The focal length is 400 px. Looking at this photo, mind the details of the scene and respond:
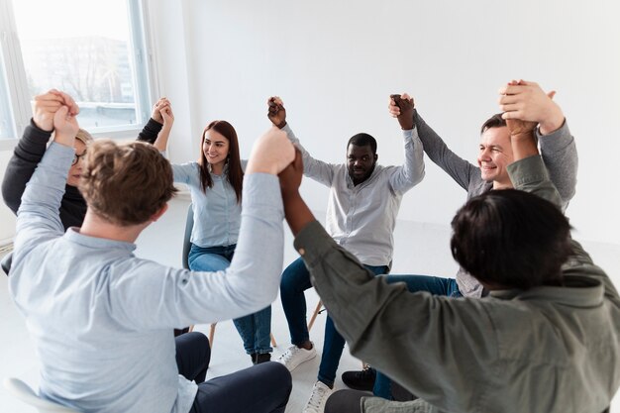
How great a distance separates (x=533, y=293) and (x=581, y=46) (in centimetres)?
358

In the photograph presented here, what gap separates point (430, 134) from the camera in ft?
5.88

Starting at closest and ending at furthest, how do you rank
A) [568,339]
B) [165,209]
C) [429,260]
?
[568,339], [165,209], [429,260]

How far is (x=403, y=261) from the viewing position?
3279mm

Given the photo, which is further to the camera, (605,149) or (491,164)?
(605,149)

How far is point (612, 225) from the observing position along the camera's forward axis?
139 inches

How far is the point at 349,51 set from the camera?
4.02 metres

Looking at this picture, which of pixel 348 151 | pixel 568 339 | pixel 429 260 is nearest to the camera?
pixel 568 339

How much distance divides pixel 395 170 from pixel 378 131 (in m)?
2.26

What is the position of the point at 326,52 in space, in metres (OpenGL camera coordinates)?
(0.17, 1.59, -4.11)

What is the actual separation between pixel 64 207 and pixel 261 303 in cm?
113

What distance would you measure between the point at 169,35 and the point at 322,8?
1.87m

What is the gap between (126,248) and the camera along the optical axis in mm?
859

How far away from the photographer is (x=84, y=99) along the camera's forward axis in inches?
165

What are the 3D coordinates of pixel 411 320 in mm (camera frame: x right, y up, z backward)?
(171, -192, -667)

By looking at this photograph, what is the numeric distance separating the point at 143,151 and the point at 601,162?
394 cm

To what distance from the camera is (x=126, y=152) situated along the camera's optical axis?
2.69 feet

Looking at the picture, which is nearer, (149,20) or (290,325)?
(290,325)

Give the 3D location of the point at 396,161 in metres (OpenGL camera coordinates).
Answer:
(0.90, 0.46, -4.12)

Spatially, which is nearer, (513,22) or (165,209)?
(165,209)

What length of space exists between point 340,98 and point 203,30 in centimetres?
184

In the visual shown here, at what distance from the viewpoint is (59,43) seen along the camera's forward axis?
12.6 feet

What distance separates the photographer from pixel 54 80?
3.83 meters
